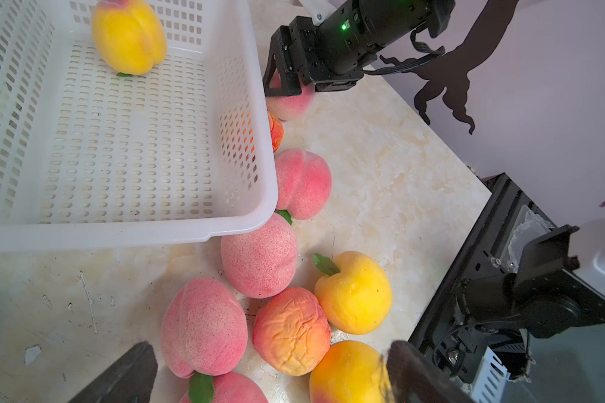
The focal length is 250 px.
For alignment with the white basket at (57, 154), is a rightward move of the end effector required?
No
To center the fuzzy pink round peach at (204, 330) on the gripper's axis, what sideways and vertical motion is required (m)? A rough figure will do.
Left by 0.05 meters; down by 0.07 meters
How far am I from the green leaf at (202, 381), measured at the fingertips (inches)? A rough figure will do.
Around 5 inches
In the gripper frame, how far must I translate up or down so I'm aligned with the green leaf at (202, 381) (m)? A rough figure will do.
Down by 0.10 meters
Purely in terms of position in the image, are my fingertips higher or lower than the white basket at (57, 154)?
Lower
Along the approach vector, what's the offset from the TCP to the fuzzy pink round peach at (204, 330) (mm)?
Around 72 millimeters
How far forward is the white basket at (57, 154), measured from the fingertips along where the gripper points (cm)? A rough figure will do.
Around 21 centimeters
